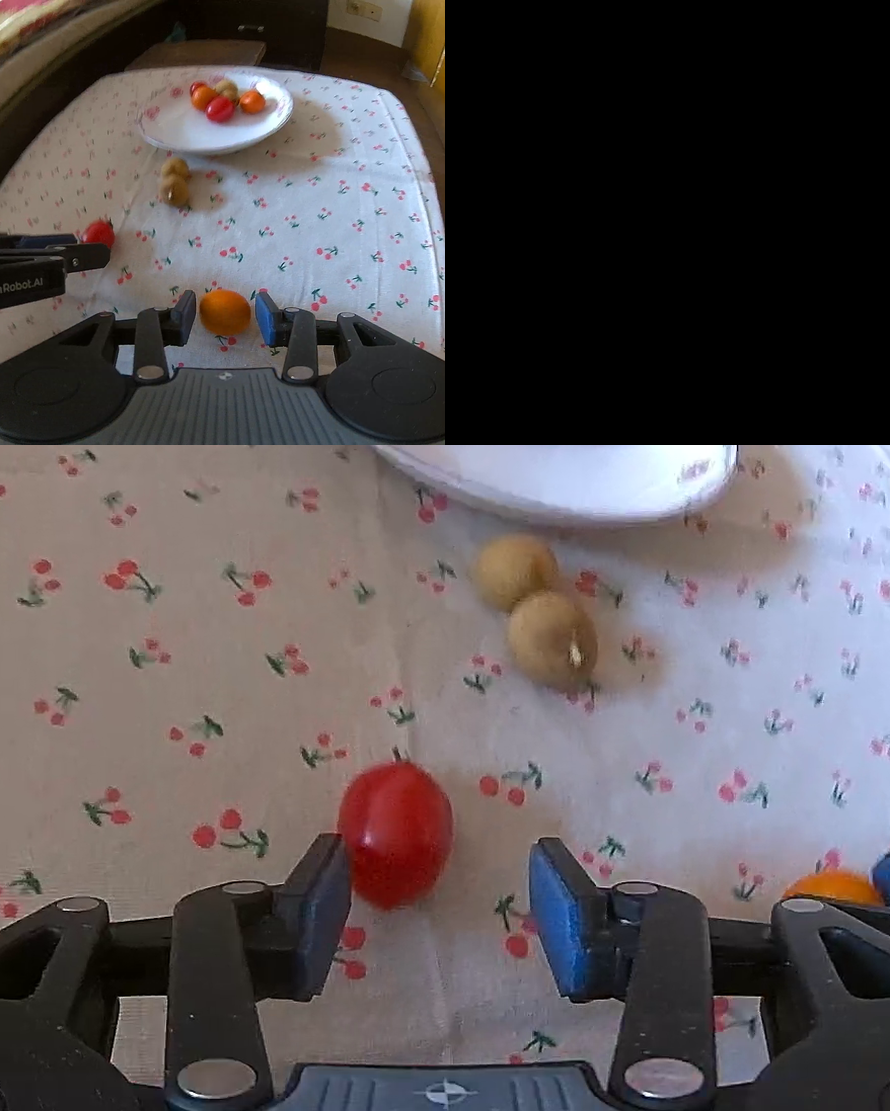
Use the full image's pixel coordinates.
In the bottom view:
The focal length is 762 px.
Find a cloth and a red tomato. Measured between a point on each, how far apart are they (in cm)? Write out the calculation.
Cloth: pixel (42, 482), depth ≈ 23.4 cm
Red tomato: pixel (395, 833), depth ≈ 17.5 cm
Gap across the image ≈ 16.7 cm
Depth gap = 23.4 - 17.5 = 5.9 cm
Distance = √(gap across the image² + depth gap²) = √(16.7² + 5.9²) = 17.7 cm
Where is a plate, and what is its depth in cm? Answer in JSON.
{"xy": [610, 473], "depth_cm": 30.2}
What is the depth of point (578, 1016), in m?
0.184
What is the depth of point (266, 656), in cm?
22.2
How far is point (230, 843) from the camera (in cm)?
18.8
